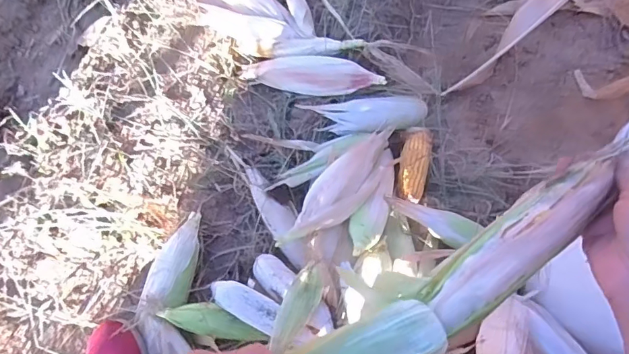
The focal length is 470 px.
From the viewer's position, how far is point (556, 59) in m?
0.956

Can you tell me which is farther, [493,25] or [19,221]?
[493,25]

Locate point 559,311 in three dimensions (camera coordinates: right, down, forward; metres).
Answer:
(0.373, 0.205, 0.711)

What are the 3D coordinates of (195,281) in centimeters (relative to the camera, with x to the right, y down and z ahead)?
(-20.3, 17.9, 80.6)

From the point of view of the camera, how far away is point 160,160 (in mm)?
874

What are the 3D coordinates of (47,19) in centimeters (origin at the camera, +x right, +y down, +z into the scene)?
(-61.9, -36.6, 109.9)

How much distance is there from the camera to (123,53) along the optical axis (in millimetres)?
980

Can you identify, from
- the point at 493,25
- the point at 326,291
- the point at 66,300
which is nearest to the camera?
the point at 326,291

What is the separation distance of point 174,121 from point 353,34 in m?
0.398

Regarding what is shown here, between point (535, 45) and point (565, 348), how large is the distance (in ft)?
2.036

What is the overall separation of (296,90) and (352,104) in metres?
0.115

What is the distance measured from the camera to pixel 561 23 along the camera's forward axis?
1005mm

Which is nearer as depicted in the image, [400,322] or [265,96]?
[400,322]

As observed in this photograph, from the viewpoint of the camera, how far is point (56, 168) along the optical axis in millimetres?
878

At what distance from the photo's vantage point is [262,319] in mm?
737

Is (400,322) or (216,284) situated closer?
(400,322)

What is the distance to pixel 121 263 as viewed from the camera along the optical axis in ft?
2.731

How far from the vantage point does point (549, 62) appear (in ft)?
3.145

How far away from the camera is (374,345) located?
36.8 cm

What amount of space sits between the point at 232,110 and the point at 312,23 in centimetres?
24.8

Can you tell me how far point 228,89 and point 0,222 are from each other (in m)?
0.468

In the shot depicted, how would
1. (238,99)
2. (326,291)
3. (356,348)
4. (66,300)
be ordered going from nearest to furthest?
(356,348) < (326,291) < (66,300) < (238,99)

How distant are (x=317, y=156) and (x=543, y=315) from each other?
1.473ft
